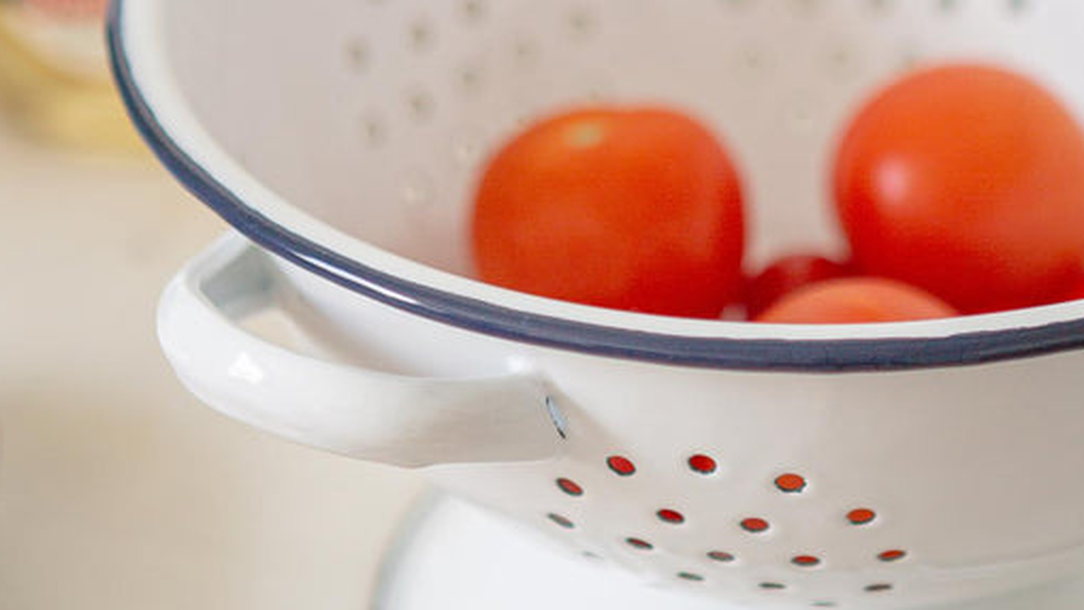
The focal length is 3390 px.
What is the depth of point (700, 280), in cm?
60.9
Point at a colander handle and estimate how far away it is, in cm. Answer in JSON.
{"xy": [338, 384], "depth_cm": 49.7}
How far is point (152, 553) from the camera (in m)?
0.641
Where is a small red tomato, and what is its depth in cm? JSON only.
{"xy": [969, 186], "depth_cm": 61.1}
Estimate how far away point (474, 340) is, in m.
0.499
